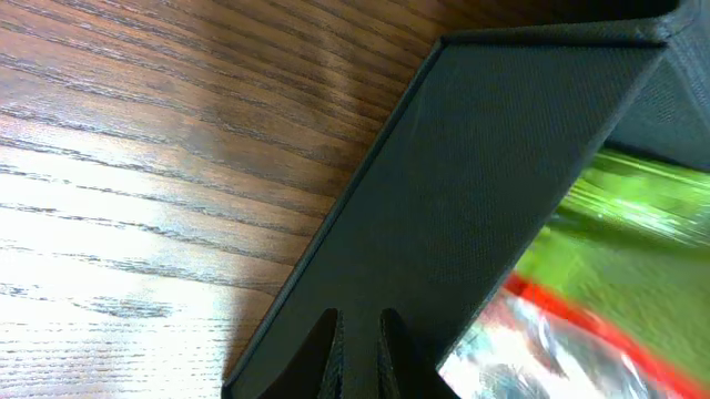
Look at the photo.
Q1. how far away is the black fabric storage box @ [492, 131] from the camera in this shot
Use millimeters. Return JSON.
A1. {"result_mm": 101}

